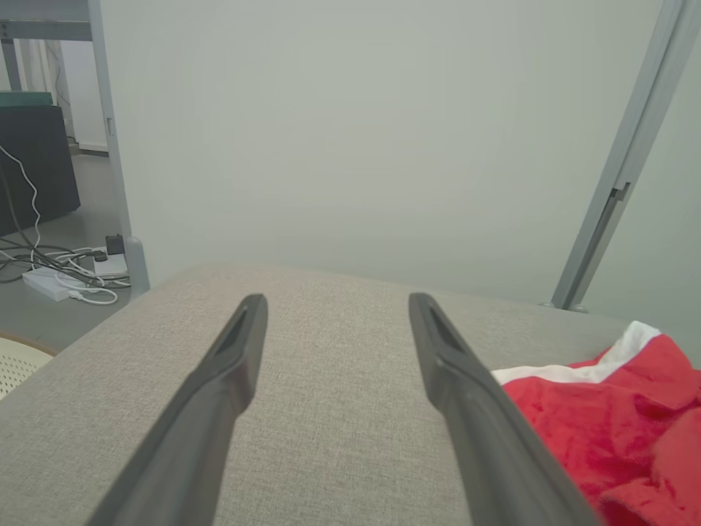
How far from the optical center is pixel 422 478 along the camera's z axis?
0.718ft

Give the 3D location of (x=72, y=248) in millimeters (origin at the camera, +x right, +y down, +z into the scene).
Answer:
(-1142, -62, 1437)

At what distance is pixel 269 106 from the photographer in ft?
2.263

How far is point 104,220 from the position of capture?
1.748 meters

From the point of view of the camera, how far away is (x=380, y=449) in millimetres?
236

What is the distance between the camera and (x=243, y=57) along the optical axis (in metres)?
0.663

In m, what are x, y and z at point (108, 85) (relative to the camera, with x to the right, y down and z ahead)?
(-0.481, -0.355, 0.706)

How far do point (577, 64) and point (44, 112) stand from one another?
1.948 meters

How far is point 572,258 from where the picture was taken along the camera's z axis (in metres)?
0.725

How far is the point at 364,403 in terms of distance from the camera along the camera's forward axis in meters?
0.270

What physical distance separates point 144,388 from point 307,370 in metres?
0.128

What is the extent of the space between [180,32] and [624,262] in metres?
0.964

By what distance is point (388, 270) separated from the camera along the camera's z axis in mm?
779

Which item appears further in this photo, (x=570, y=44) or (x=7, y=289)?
(x=7, y=289)

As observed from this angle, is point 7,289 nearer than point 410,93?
No

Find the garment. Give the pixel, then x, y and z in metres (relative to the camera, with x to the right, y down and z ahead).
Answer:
(667, 431), at (0.203, 0.107, 0.219)

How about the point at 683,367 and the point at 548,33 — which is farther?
the point at 548,33

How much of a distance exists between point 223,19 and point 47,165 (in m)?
1.458
